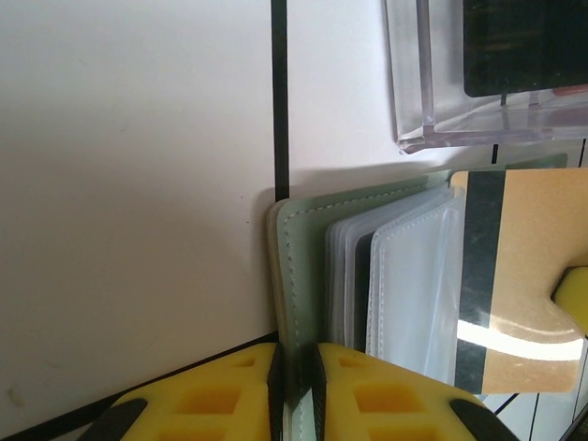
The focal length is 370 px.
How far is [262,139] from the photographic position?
0.079 metres

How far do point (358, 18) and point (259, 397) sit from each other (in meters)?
0.086

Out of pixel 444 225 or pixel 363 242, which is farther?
pixel 444 225

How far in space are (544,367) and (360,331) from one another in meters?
0.089

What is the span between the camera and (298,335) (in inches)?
3.55

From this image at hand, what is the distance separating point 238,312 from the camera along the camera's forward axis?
3.29 inches

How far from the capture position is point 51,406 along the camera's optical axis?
0.063 metres

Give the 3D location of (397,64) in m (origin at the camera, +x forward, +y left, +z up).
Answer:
(0.099, -0.028, 0.042)

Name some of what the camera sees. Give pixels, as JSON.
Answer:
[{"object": "clear inner pockets", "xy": [407, 278]}]

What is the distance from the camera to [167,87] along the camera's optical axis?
0.065 m

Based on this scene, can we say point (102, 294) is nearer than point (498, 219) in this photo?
Yes

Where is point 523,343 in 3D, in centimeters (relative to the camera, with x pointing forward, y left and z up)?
(13.2, -8.3, -4.4)

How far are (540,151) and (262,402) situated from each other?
168mm

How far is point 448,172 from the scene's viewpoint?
4.72 inches

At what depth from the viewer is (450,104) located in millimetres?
116

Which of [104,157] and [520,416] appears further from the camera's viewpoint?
[520,416]

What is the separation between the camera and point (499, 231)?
4.81 inches
